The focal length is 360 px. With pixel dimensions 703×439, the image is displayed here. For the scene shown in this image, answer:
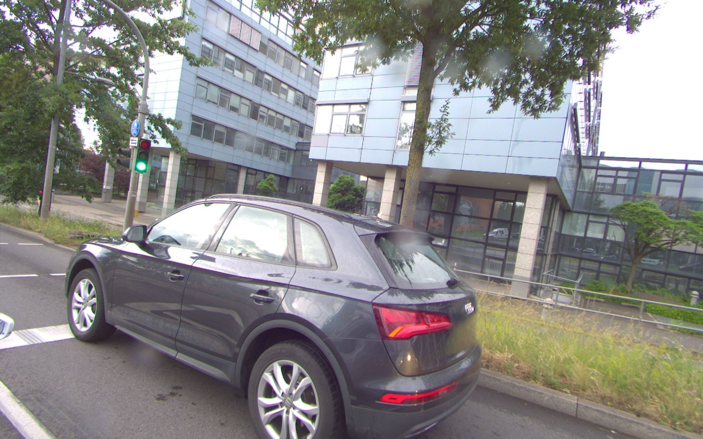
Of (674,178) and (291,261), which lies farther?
(674,178)

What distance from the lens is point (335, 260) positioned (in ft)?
7.91

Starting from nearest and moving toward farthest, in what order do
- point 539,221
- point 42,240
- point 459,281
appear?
1. point 459,281
2. point 42,240
3. point 539,221

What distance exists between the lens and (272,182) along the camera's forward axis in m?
37.4

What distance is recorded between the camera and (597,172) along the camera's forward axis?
89.7ft

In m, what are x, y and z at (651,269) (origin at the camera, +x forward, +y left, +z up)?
(25.32, -20.88, -2.67)

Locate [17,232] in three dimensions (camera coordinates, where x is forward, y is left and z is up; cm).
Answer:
(1117, 1038, -8)

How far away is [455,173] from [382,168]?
4621 millimetres

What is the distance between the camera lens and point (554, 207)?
22174mm

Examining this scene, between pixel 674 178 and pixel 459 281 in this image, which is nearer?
pixel 459 281

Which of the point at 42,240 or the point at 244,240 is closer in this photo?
the point at 244,240

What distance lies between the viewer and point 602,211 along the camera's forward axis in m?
27.0

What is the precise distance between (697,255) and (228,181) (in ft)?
128

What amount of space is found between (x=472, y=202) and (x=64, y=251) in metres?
20.9

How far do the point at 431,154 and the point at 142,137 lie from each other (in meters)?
7.28

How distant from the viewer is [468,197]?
23581 millimetres

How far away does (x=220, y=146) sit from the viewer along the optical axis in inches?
1408

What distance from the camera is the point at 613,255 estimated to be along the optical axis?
86.9 feet

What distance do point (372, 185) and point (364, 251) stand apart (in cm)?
2554

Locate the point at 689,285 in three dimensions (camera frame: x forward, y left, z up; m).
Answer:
(24.18, -22.49, -3.61)

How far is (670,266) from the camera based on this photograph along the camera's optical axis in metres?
24.7

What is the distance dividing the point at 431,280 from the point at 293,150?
4334cm

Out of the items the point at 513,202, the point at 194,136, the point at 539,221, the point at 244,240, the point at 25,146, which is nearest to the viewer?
the point at 244,240
